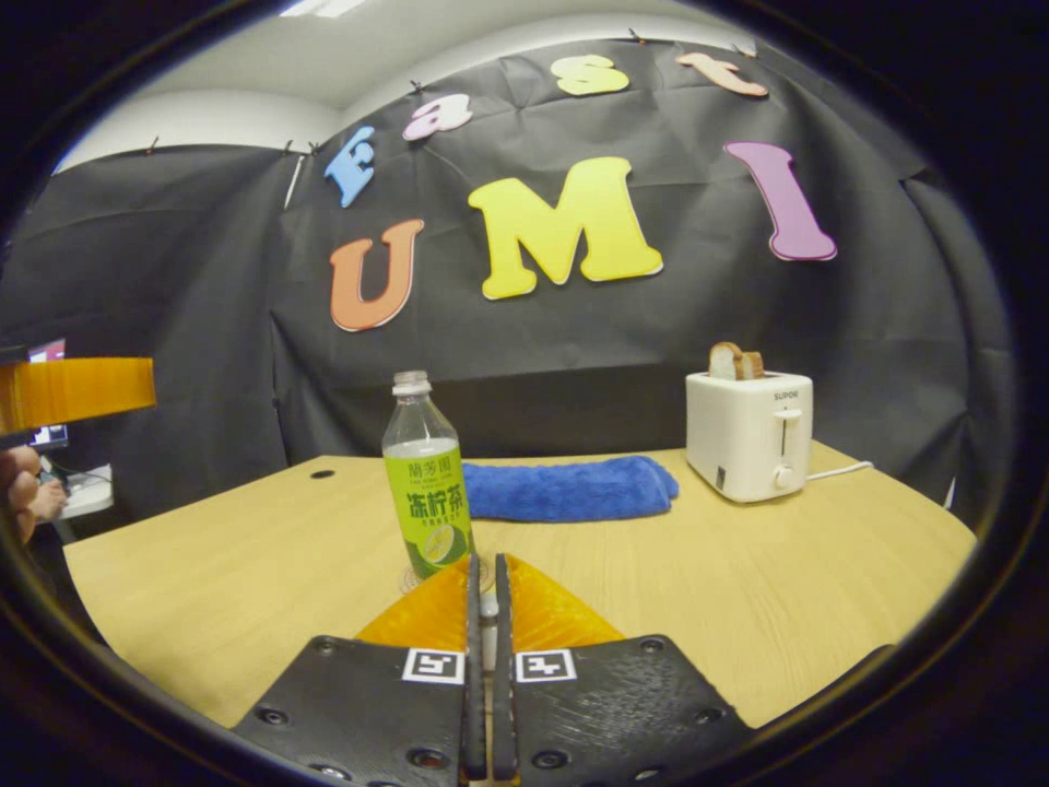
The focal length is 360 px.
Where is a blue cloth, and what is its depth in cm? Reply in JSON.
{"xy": [621, 488], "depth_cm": 45.5}
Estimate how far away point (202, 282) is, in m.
0.760
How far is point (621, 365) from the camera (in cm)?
60.1
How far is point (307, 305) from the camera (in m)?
0.930
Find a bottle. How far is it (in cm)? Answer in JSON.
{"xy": [416, 446], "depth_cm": 26.2}
